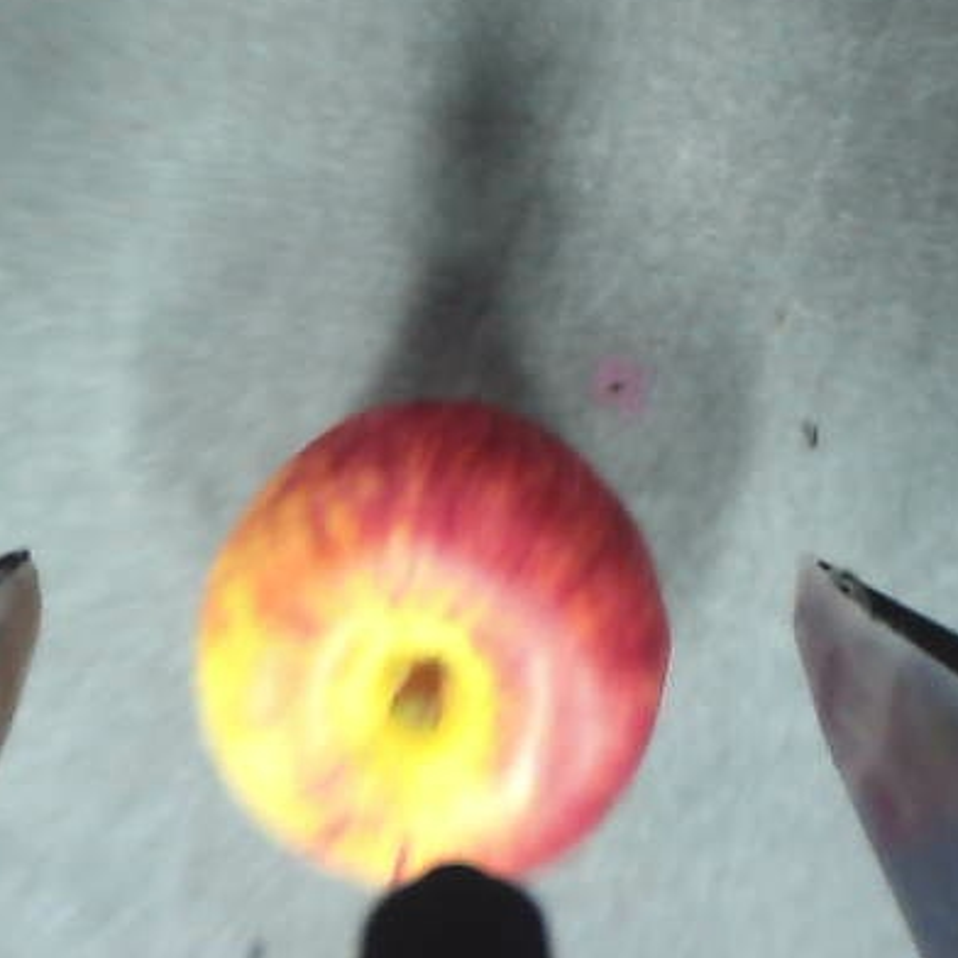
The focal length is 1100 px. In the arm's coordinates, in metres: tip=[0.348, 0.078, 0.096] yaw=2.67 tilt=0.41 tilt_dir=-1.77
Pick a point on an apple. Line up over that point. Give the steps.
Apple: pixel (428, 643)
Where the gripper would land: (454, 561)
Offset right in the image ≈ -0.003 m
Offset up in the image ≈ -0.012 m
Image right, in the arm's axes = (cos(yaw), sin(yaw)) = (cos(2.67), sin(2.67)) = (-0.891, 0.454)
Image up, in the arm's axes = (-sin(yaw), cos(yaw)) = (-0.454, -0.891)
Move = offset right × image right + offset up × image up = -0.003 × (-0.891, 0.454) + (-0.012) × (-0.454, -0.891) = (0.008, 0.009) m
Goal = tip + move = (0.348, 0.078) + (0.008, 0.009) = (0.356, 0.087) m
Distance to move = √(0.008² + 0.009²) = 0.012 m
Lined up to begin with (within 0.02 m)? 0.012 < 0.02, so yes
